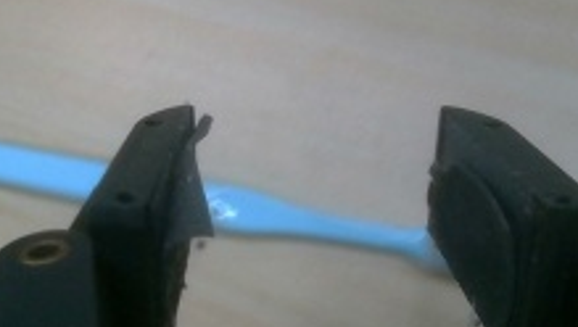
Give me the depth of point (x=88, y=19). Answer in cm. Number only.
19.7
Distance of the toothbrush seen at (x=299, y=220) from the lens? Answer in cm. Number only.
17.0
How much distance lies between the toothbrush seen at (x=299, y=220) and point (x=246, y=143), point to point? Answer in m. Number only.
0.029
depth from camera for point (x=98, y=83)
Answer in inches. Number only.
7.5
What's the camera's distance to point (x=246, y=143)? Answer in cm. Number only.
17.7
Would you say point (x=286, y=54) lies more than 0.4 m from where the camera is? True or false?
false
